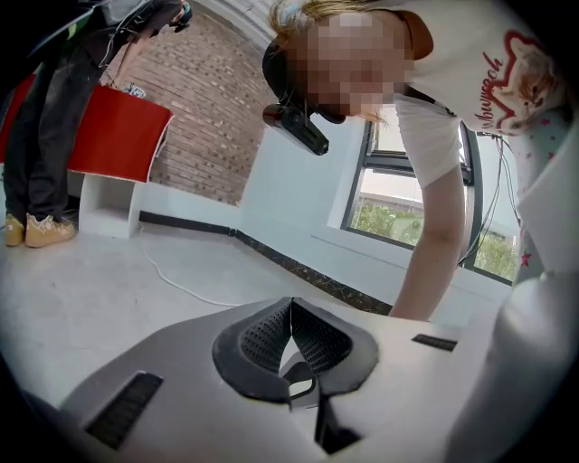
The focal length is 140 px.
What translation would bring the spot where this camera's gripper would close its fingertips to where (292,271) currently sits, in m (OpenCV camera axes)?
(0.013, 0.233, 0.789)

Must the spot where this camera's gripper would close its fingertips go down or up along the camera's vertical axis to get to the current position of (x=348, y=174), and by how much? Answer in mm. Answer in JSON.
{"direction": "up", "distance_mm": 447}

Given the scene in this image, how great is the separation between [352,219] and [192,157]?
1539mm

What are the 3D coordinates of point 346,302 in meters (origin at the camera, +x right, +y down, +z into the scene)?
(0.300, 0.389, 0.643)

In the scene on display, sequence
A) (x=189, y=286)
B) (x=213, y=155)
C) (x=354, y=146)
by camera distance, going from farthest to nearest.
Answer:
(x=213, y=155) > (x=354, y=146) > (x=189, y=286)

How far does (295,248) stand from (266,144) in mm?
1266

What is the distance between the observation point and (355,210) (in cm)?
103.5

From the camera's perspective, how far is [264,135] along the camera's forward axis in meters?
1.494

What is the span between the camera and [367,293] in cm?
59.2

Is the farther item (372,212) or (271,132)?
(271,132)

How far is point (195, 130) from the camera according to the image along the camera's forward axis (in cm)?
95.8

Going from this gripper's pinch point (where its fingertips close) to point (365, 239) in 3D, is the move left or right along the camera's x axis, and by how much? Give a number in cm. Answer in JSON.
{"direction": "right", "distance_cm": 38.9}

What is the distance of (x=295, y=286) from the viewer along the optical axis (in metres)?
0.721

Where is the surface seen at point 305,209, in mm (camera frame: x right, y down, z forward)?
(109, -141, 928)

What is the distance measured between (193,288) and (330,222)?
0.794 meters

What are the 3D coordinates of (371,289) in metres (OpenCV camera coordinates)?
(0.408, 0.301, 0.587)

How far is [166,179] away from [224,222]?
0.732 meters

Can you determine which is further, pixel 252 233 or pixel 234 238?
pixel 234 238

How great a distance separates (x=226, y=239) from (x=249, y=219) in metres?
0.301

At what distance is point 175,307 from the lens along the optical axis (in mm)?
302

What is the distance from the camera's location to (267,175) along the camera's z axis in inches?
50.56

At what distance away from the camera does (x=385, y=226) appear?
91.7 cm

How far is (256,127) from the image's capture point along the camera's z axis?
1384 millimetres

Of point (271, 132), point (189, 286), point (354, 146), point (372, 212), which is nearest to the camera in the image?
point (189, 286)

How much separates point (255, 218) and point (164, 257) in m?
0.844

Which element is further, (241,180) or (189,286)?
(241,180)

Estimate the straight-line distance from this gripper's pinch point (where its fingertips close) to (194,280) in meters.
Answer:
0.557
